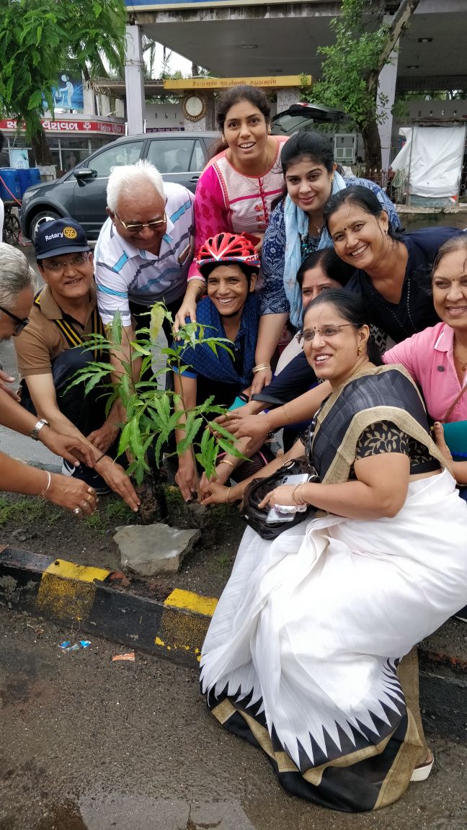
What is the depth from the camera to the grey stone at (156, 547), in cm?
273.2
